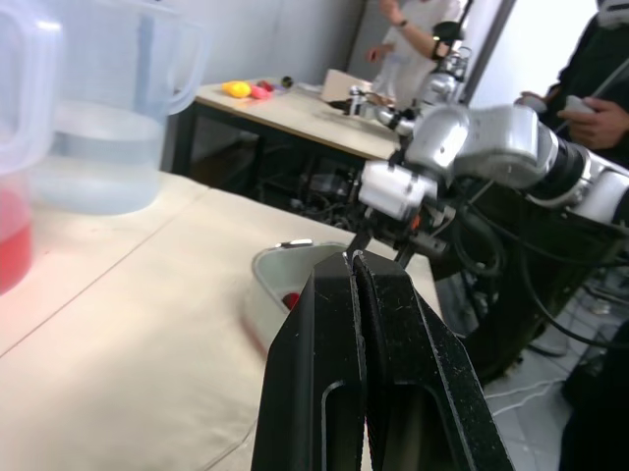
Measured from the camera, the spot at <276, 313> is 32 centimetres away.
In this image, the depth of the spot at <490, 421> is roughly 6 centimetres.
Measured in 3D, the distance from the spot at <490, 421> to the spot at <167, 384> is 31 centimetres.
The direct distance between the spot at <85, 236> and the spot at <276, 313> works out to 28 centimetres.
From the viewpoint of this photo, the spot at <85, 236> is 45 centimetres away.
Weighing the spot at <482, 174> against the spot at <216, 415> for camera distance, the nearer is the spot at <216, 415>.
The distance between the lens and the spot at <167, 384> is 31 centimetres.
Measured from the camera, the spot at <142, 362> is 32 centimetres away.
